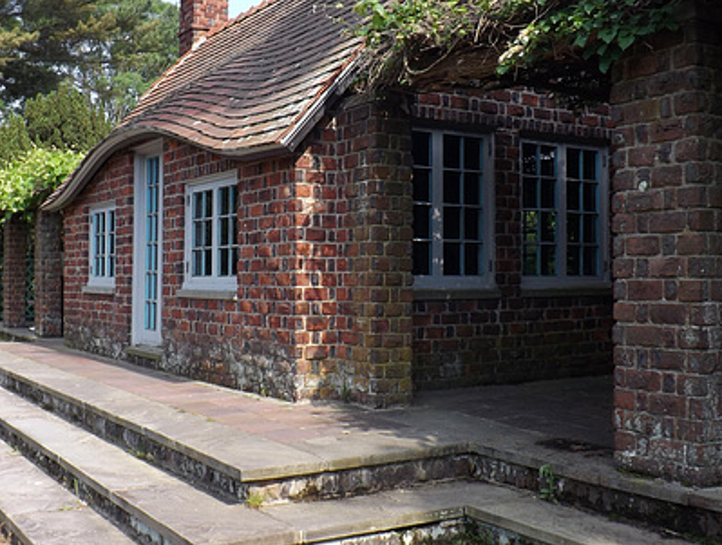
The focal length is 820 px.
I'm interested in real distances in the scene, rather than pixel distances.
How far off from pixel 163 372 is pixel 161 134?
265cm

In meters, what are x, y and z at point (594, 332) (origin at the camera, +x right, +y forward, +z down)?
(2.44, 8.83, 0.63)

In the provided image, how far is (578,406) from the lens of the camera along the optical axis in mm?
6702

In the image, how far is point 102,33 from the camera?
26267 millimetres

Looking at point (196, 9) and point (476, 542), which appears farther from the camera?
point (196, 9)

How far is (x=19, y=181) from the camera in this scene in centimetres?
1485

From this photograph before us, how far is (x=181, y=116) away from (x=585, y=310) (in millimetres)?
4738

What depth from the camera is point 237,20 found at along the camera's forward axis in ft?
41.3

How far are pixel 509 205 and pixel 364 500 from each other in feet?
13.7

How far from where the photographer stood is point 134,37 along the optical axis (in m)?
27.3

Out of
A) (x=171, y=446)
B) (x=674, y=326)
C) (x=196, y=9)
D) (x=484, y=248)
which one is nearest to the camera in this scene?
(x=674, y=326)

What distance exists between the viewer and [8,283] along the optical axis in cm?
1576

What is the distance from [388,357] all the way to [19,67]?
983 inches

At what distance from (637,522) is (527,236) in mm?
4472

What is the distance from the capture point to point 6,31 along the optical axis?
25481mm

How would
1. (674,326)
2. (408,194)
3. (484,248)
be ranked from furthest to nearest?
1. (484,248)
2. (408,194)
3. (674,326)

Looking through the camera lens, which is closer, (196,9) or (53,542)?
(53,542)

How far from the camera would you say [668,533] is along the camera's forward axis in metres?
4.19

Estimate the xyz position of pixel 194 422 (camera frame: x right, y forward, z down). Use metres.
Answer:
(-1.22, 5.91, 1.09)

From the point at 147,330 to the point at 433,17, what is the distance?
6.38 meters

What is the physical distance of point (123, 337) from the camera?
10.6 metres

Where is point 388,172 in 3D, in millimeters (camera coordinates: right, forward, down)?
(213, 6656, -804)

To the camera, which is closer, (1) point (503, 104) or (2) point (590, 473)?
(2) point (590, 473)
